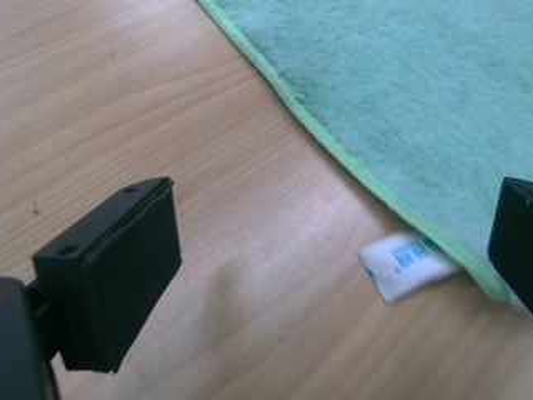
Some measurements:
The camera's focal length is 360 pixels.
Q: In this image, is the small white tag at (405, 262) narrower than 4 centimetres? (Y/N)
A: Y
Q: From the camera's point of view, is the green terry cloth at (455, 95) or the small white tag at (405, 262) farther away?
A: The green terry cloth
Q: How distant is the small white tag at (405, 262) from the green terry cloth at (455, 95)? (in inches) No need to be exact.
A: 3 inches
